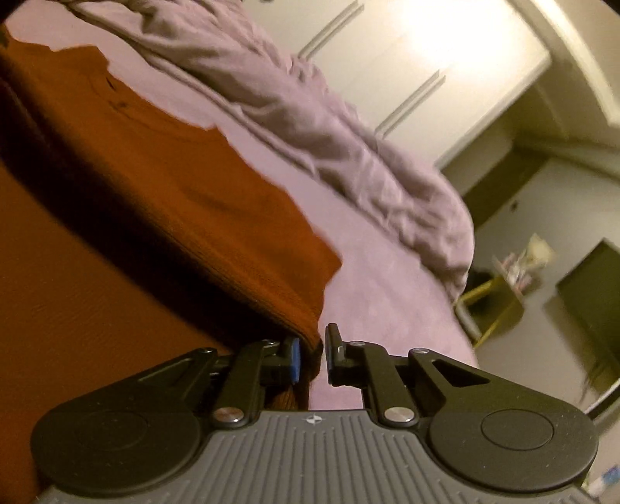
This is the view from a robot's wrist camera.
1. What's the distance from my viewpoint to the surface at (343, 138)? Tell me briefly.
Depth: 0.509m.
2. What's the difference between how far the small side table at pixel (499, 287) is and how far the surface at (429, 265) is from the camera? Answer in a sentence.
The small side table at pixel (499, 287) is farther by 1.258m.
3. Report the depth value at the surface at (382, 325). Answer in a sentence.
I'd estimate 0.279m.
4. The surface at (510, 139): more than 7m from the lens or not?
no
